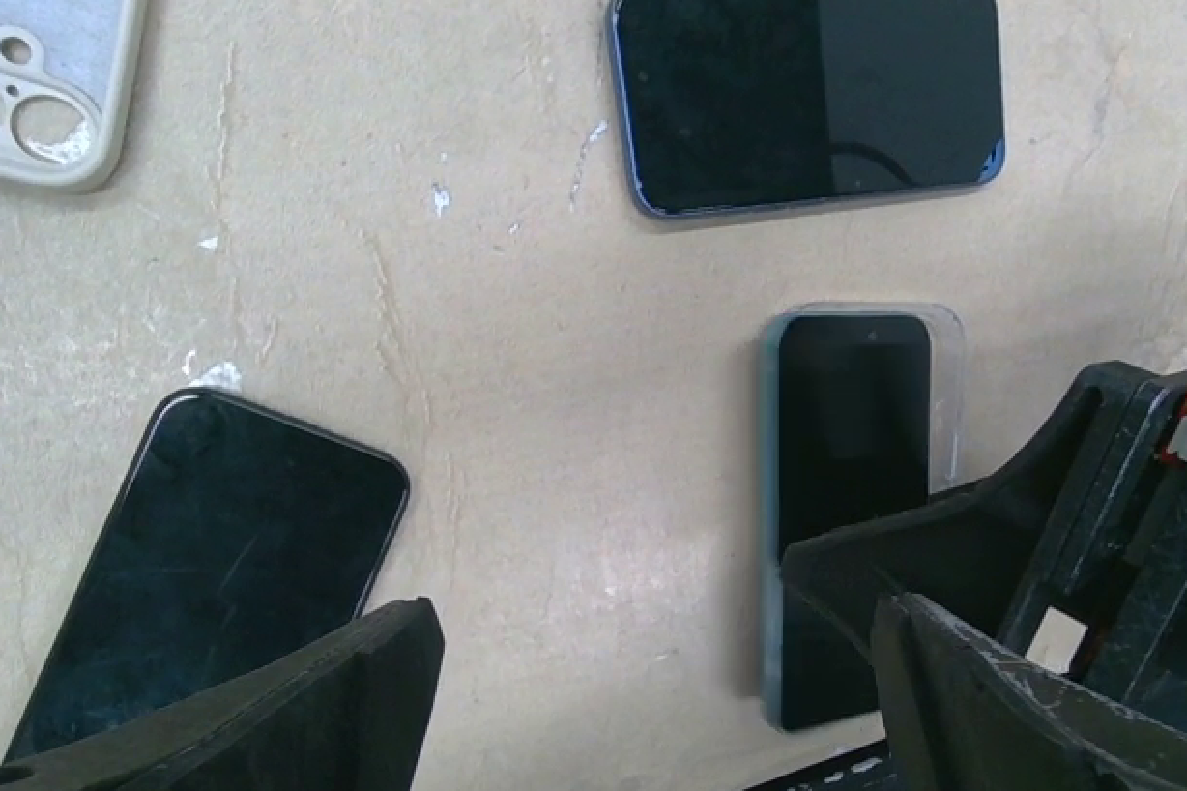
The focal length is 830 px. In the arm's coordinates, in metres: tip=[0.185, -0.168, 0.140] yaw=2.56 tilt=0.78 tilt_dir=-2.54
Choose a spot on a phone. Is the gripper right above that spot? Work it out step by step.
Phone: pixel (801, 101)
Where the gripper would land: (535, 501)
Error right in the picture: about 0.088 m
Error up in the picture: about 0.131 m
Picture right, in the arm's axes = (cos(yaw), sin(yaw)) = (cos(2.56), sin(2.56)) = (-0.836, 0.549)
Picture up, in the arm's axes = (-sin(yaw), cos(yaw)) = (-0.549, -0.836)
Move = error right * picture right + error up * picture up = 0.088 * (-0.836, 0.549) + 0.131 * (-0.549, -0.836) = (-0.145, -0.061) m
Target = tip + move = (0.185, -0.168) + (-0.145, -0.061) = (0.040, -0.229) m
Length of the move = sqrt((-0.145)^2 + (-0.061)^2) = 0.157 m
Lined up (within 0.02 m)? 0.157 >= 0.02, so no
